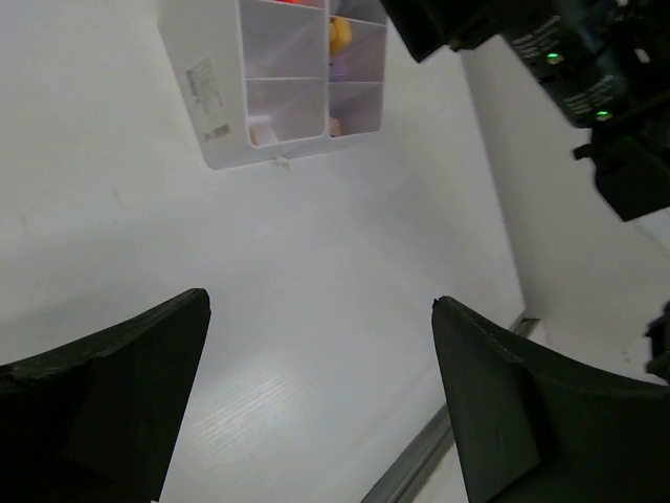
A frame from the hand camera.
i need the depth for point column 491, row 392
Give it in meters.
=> About 0.092 meters
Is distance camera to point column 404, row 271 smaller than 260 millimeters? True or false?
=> False
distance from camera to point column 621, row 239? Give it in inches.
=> About 30.6 inches
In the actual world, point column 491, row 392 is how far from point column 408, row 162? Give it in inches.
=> About 22.4 inches
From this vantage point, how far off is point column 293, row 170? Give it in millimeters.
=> About 457 millimeters
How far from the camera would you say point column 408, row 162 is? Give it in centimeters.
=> About 62.9 centimeters
